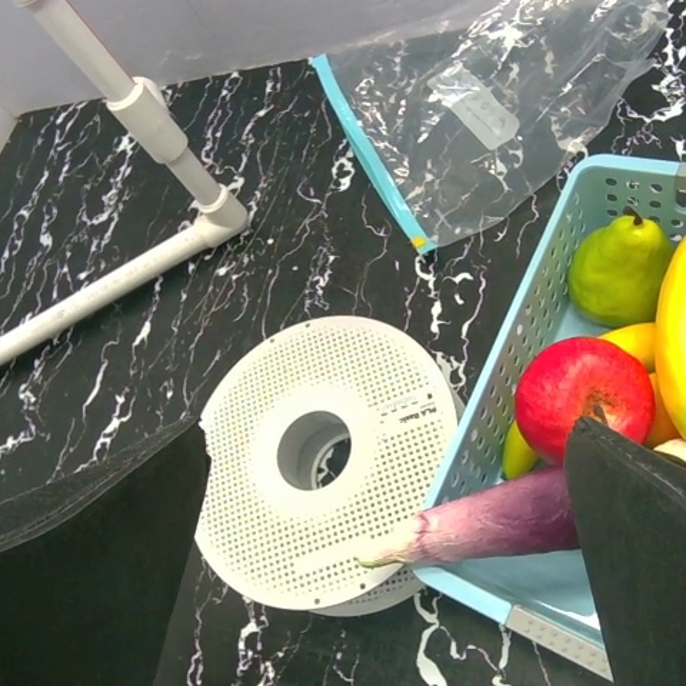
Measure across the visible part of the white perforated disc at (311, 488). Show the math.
Real size ≈ 19.6 cm
Edge pixels: (282, 607), (355, 317)
Apparent size = √((355 − 282)² + (607 − 317)²) = 299 px
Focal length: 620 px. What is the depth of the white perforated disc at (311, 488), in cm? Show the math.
Depth = focal length × real size / apparent size = 620 × 19.6 / 299 = 40.6 cm
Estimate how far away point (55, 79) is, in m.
0.821
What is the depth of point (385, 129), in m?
0.596
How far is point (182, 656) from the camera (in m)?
0.450
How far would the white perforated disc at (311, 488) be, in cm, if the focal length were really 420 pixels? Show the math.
Depth = focal length × real size / apparent size = 420 × 19.6 / 299 = 27.5 cm
